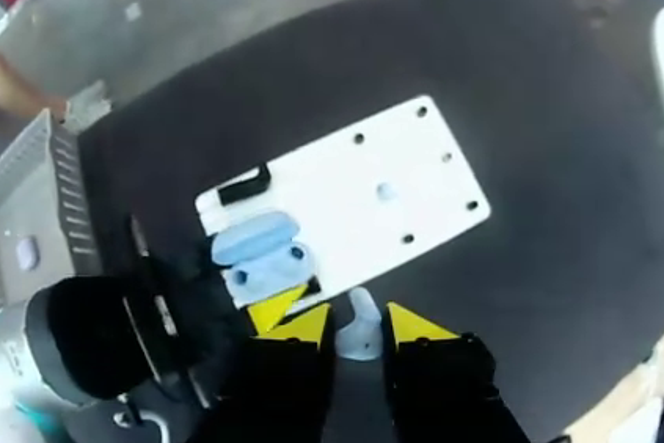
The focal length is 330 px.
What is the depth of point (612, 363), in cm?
32.6
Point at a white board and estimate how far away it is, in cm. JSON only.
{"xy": [383, 190], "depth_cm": 35.4}
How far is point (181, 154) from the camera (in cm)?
35.6
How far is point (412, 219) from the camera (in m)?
0.350
